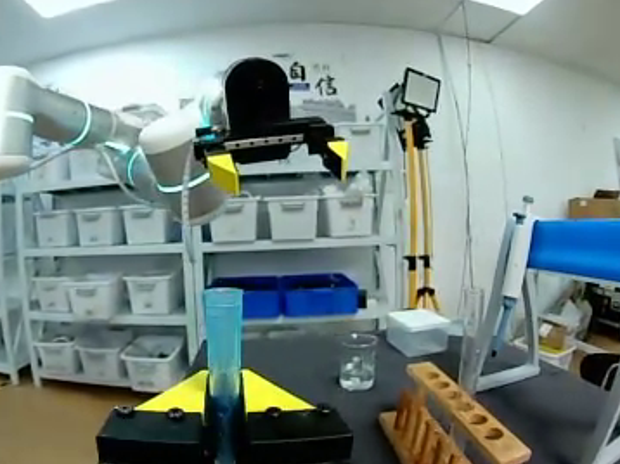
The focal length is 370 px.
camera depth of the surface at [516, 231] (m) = 0.47
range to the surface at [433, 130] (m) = 2.70
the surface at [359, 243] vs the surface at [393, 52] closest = surface at [359, 243]
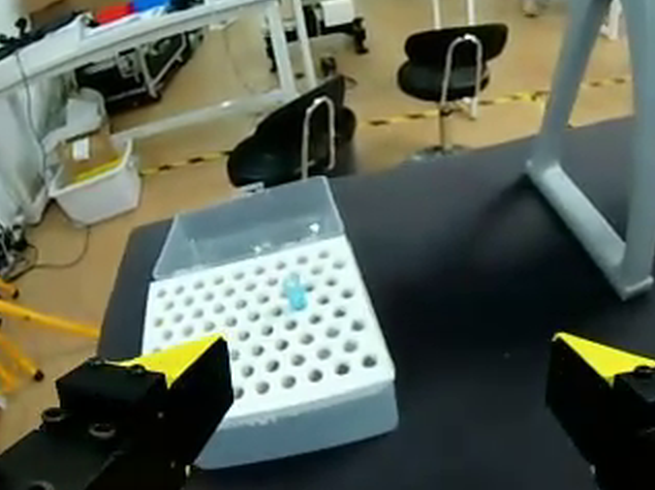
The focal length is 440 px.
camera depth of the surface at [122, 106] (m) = 2.83
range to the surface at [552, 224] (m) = 0.32
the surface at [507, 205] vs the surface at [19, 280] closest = surface at [507, 205]
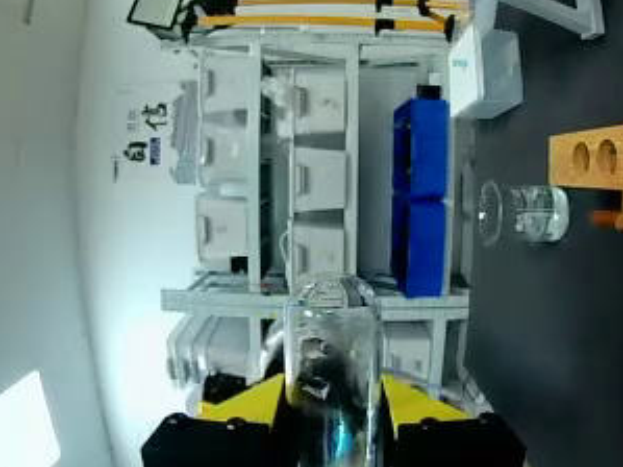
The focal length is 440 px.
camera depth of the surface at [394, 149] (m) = 2.31
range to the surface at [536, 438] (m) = 0.43
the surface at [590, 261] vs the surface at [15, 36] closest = surface at [590, 261]
